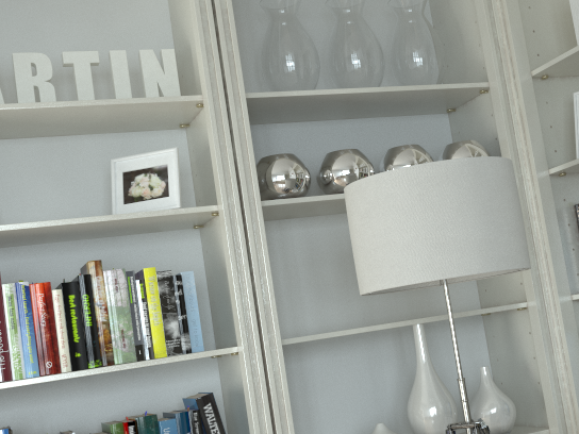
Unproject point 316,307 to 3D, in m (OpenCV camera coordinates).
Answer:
(0.09, 0.30, 3.12)

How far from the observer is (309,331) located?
310 centimetres

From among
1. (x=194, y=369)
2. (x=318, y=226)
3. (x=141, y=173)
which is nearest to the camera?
(x=141, y=173)

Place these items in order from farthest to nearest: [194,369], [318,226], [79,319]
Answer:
[318,226]
[194,369]
[79,319]

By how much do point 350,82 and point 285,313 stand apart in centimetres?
79

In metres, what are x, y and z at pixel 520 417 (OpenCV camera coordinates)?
(0.78, 0.68, 3.14)

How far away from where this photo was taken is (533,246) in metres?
3.00

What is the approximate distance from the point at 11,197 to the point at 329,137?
1057 millimetres

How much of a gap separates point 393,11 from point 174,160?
103cm

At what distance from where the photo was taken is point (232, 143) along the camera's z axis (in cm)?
274

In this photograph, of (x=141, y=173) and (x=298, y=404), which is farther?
(x=298, y=404)

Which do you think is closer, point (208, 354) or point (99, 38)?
point (208, 354)

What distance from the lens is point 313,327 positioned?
3105 mm

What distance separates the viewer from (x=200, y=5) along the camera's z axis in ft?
9.08

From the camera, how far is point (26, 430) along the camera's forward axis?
2.77m

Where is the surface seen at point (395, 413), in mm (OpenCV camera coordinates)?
(356, 659, 3144)

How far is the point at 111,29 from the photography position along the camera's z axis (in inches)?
120

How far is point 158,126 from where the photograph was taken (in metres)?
2.99

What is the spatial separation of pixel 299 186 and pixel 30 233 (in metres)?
0.77

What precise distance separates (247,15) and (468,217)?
4.58 ft

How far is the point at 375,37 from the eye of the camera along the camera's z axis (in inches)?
123

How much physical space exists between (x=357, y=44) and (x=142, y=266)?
995 mm

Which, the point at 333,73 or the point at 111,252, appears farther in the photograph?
the point at 333,73
